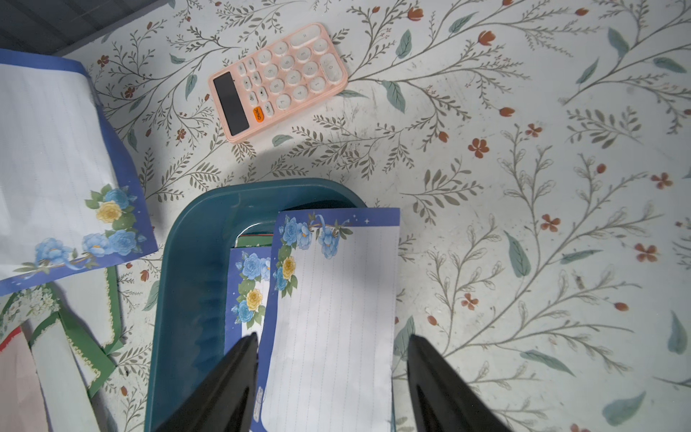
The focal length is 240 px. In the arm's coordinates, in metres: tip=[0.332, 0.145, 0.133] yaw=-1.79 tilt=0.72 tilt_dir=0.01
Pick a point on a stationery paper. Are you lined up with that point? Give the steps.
Stationery paper: pixel (327, 336)
Spot straight below the gripper: (356, 320)
Offset right in the picture ≈ -0.022 m
Offset up in the picture ≈ -0.013 m
Picture right, in the arm's axes = (cos(yaw), sin(yaw)) = (cos(-1.79), sin(-1.79)) = (-0.217, -0.976)
Picture up, in the arm's axes = (-sin(yaw), cos(yaw)) = (0.976, -0.217)
Move = offset right × picture right + offset up × picture up = -0.022 × (-0.217, -0.976) + (-0.013) × (0.976, -0.217) = (-0.008, 0.024) m
New position = tip + move = (0.332, 0.145) + (-0.008, 0.024) = (0.324, 0.169) m
Distance to move = √((-0.008)² + 0.024²) = 0.025 m
Lined up (within 0.02 m)? 0.025 ≥ 0.02, so no
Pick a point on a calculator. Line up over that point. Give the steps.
Calculator: pixel (293, 74)
Spot straight below the gripper: (356, 320)
Offset right in the picture ≈ -0.067 m
Offset up in the picture ≈ 0.218 m
Picture right, in the arm's axes = (cos(yaw), sin(yaw)) = (cos(-1.79), sin(-1.79)) = (-0.217, -0.976)
Picture up, in the arm's axes = (-sin(yaw), cos(yaw)) = (0.976, -0.217)
Move = offset right × picture right + offset up × picture up = -0.067 × (-0.217, -0.976) + 0.218 × (0.976, -0.217) = (0.227, 0.018) m
New position = tip + move = (0.332, 0.145) + (0.227, 0.018) = (0.559, 0.163) m
Distance to move = √(0.227² + 0.018²) = 0.228 m
Already lined up (within 0.02 m)? 0.228 ≥ 0.02, so no
